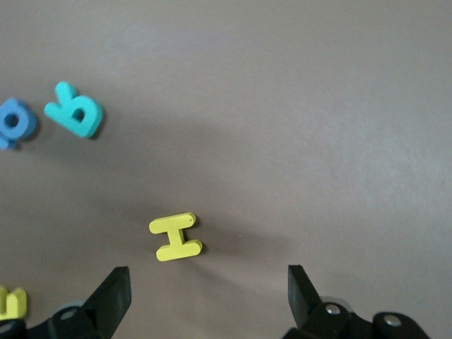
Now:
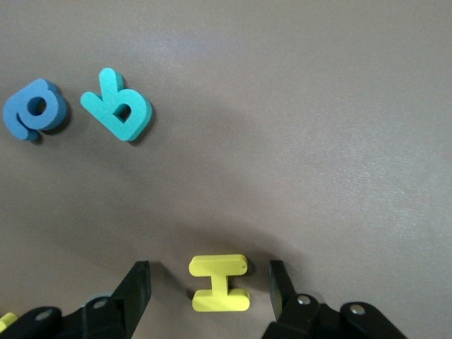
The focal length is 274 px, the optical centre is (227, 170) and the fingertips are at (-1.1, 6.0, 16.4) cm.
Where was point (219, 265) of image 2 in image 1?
[172, 222]
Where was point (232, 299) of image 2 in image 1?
[186, 247]
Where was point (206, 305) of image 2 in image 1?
[167, 255]
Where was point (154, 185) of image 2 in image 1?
[114, 169]
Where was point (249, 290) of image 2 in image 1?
[201, 240]
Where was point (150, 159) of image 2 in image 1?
[107, 149]
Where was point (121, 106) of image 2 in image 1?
[76, 110]
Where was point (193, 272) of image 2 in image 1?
[153, 230]
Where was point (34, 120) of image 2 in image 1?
[12, 131]
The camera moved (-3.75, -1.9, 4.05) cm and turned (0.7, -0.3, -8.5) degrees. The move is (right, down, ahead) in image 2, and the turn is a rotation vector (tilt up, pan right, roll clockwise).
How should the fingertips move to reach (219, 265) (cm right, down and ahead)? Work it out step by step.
In image 1: (172, 222)
Lens distortion: small
Corrected for the turn = (172, 222) rotated by (-0.7, 0.3, 8.5) degrees = (166, 217)
Shift in x = 166 - 219 = -53 px
Pixels from centre = 166 - 227 = -61 px
Depth = (focal length * move right - pixels from centre * move ahead) / shift = (274 * (-3.75) - (-61) * 4.05) / (-53) = (-1027.5 - (-247.05)) / (-53) = -780.45 / (-53) = 14.7 cm
Right of the camera = (x - centre x) * depth / focal length = (219 - 227) * 14.7 / 274 = -0.4 cm
Down from the camera = (y - centre y) * depth / focal length = (265 - 170) * 14.7 / 274 = 5.1 cm
From the fingertips = (right, down, depth) - fingertips = (-0.4, 5.1, 14.7) - (-1.1, 6.0, 16.4) = (0.7, -0.9, -1.7) cm
Between the fingers? yes
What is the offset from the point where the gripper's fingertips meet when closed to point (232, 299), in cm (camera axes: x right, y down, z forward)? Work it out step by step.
In image 1: (186, 247)
Lens distortion: small
Corrected for the turn = (186, 247) rotated by (-0.7, 0.3, 8.5) degrees = (176, 244)
Shift in x = 176 - 232 = -56 px
Pixels from centre = 176 - 227 = -51 px
Depth = (focal length * move right - pixels from centre * move ahead) / shift = (274 * (-3.75) - (-51) * 4.05) / (-56) = (-1027.5 - (-206.55)) / (-56) = -820.95 / (-56) = 14.7 cm
Right of the camera = (x - centre x) * depth / focal length = (232 - 227) * 14.7 / 274 = 0.3 cm
Down from the camera = (y - centre y) * depth / focal length = (299 - 170) * 14.7 / 274 = 6.9 cm
From the fingertips = (right, down, depth) - fingertips = (0.3, 6.9, 14.7) - (-1.1, 6.0, 16.4) = (1.4, 0.9, -1.7) cm
Between the fingers? yes
